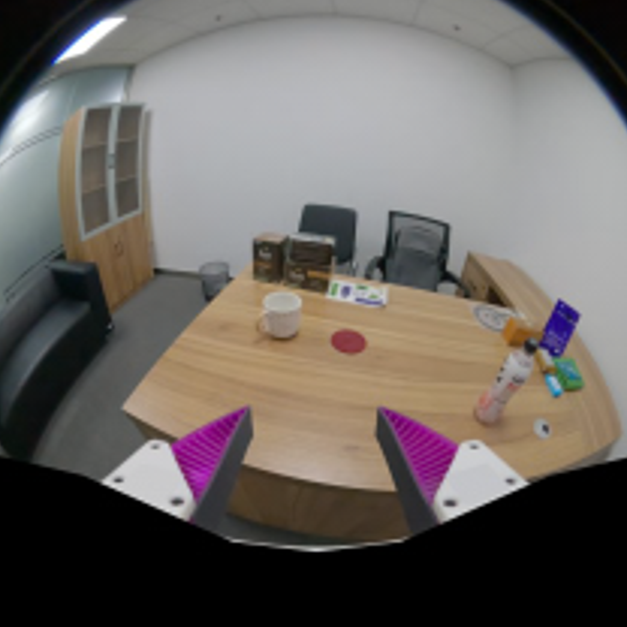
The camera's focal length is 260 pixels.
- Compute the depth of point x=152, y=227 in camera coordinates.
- 2.2 metres
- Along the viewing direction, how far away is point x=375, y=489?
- 0.3 metres
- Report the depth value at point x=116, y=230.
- 1.7 metres
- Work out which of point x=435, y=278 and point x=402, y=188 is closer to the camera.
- point x=435, y=278
